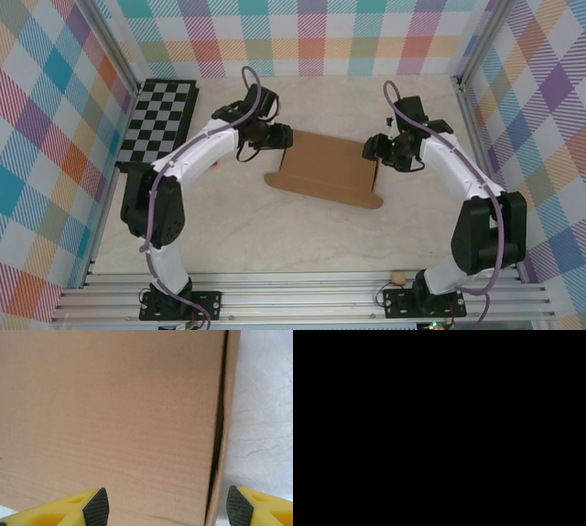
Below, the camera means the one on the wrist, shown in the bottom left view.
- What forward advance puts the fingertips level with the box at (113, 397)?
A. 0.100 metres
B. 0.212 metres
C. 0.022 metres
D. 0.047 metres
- A.
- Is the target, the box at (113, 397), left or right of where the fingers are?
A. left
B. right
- A.
